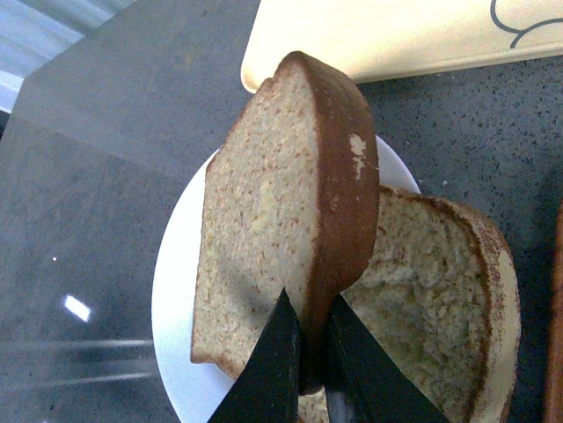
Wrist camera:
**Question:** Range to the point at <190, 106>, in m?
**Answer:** 0.369 metres

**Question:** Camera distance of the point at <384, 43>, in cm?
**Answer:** 22.6 centimetres

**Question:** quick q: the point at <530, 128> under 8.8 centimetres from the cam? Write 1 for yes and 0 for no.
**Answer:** 0

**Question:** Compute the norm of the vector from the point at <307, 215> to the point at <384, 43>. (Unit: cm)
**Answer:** 18.8 centimetres

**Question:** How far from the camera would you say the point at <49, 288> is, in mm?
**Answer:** 483 millimetres

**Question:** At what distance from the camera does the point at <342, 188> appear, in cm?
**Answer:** 8.7 centimetres

